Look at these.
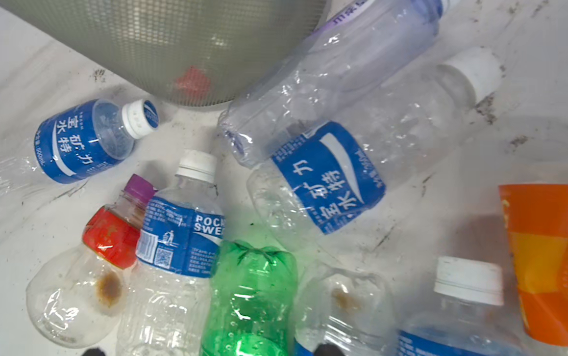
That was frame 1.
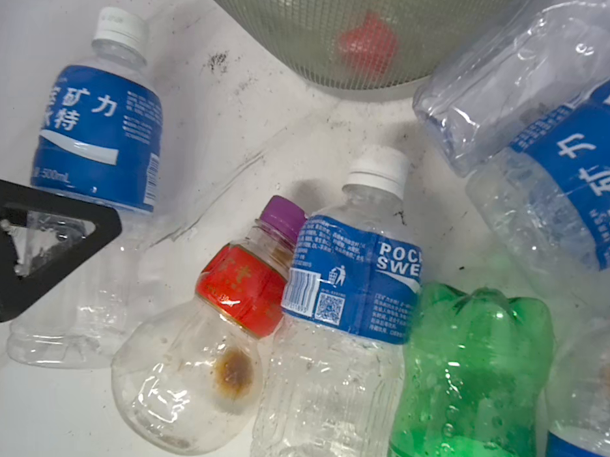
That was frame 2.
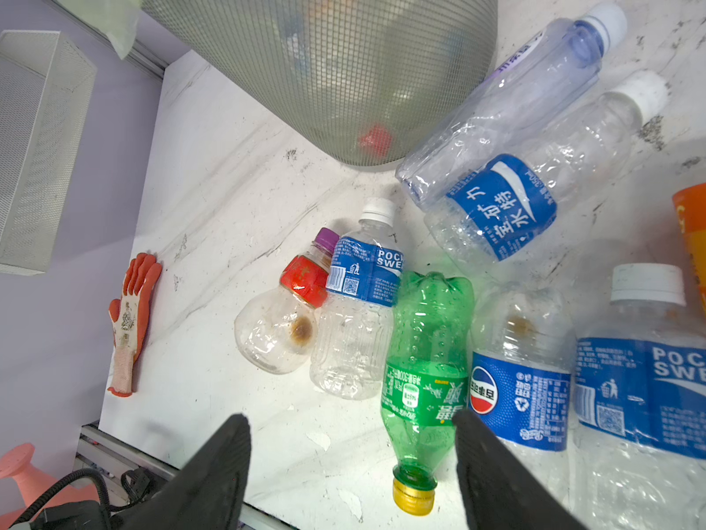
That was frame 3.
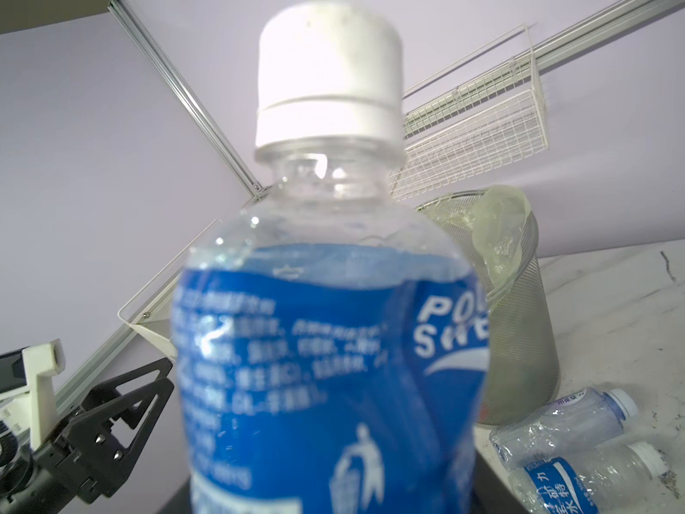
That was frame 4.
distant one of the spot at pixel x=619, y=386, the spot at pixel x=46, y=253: the spot at pixel x=46, y=253
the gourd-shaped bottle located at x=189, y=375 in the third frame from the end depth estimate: 21.6 cm
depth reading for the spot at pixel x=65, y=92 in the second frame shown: 27.6 cm
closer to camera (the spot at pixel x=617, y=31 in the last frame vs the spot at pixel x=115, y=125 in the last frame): the spot at pixel x=617, y=31 in the last frame
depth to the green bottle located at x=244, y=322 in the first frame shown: 21.5 cm
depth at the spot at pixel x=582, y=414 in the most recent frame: 39.1 cm
